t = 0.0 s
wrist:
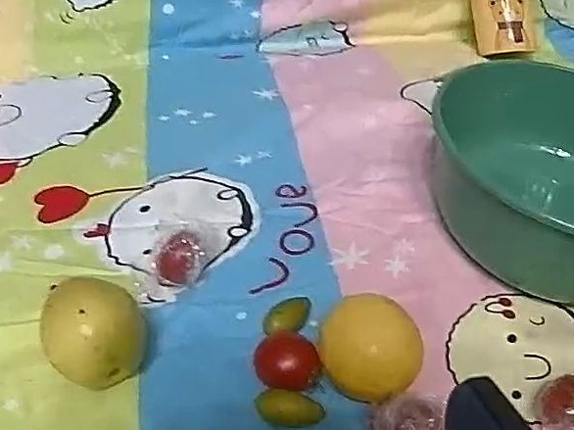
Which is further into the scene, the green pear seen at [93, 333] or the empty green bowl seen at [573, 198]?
the empty green bowl

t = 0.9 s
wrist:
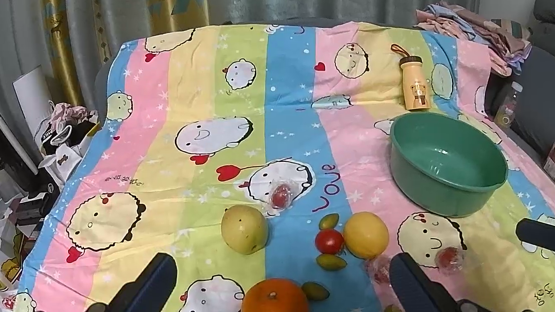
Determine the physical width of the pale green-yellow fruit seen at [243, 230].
5.5 cm

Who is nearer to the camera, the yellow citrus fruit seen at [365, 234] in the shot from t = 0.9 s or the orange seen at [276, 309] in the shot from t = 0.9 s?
the orange

